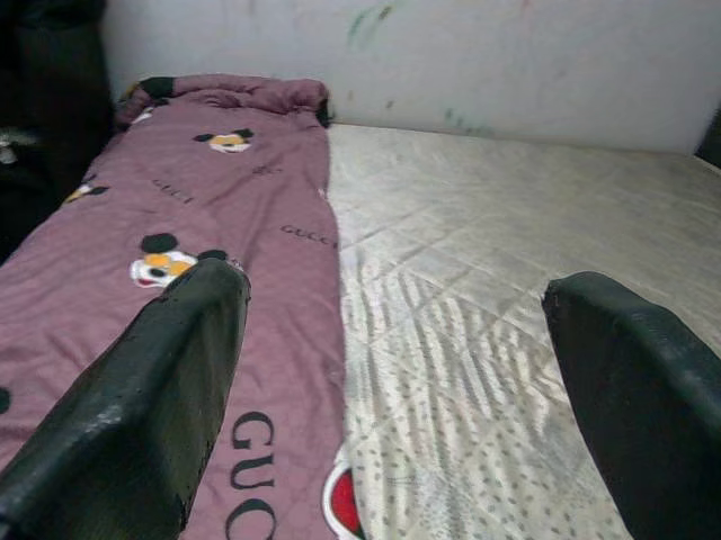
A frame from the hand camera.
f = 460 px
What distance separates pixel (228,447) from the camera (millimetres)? Pixel (228,447) appears at a camera distance of 461 mm.
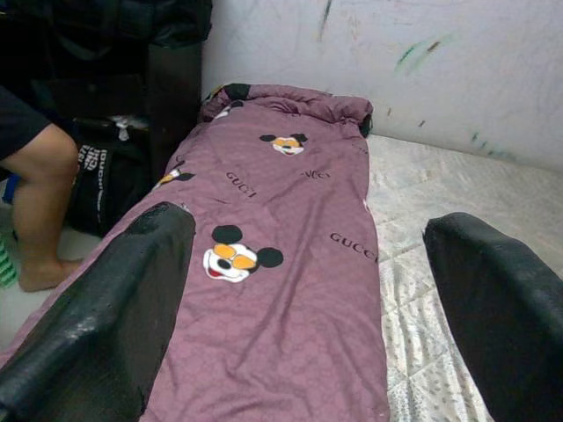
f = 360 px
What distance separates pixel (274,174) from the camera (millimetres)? Pixel (274,174) appears at a camera distance of 880 mm.
